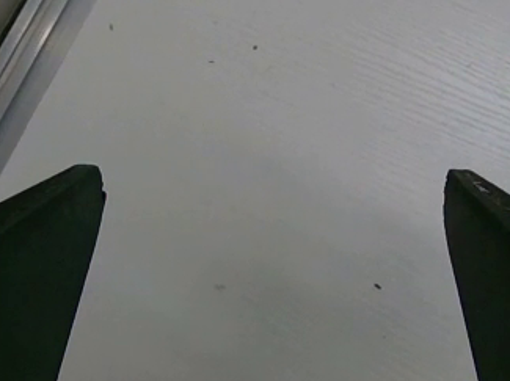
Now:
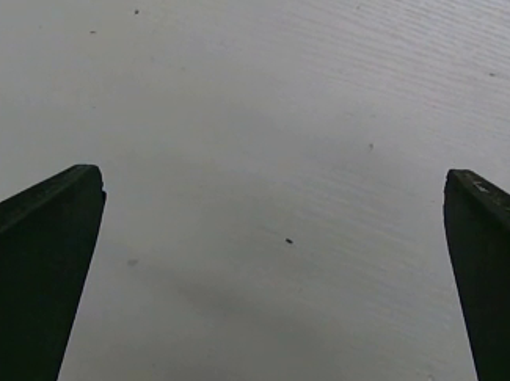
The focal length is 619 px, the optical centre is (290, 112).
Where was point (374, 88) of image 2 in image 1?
[477, 145]
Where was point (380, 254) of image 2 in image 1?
hidden
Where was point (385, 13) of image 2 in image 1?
[494, 74]
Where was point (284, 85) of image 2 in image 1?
[389, 132]
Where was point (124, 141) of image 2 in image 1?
[227, 168]
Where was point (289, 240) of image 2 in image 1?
[377, 286]
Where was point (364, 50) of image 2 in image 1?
[471, 108]
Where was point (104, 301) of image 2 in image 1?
[185, 323]
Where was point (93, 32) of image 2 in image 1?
[211, 62]
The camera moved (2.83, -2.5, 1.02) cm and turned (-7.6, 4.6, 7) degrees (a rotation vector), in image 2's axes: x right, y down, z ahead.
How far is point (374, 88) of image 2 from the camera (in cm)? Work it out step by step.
Match in image 1: (477, 145)
Lens distortion: small
Corrected for the turn = (477, 145) rotated by (7.6, -4.6, -7) degrees = (422, 43)
Shift in x = 422 - 374 = 48 px
Pixels from centre = 422 - 290 = 132 px
Depth = (focal length * move right - pixels from centre * move ahead) / shift = (619 * 2.83 - 132 * 1.02) / 48 = (1751.77 - 134.64) / 48 = 1617.13 / 48 = 33.7 cm
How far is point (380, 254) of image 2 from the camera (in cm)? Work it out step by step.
Match in image 1: hidden, so can't triangulate
Depth by eye ~ 32.6 cm
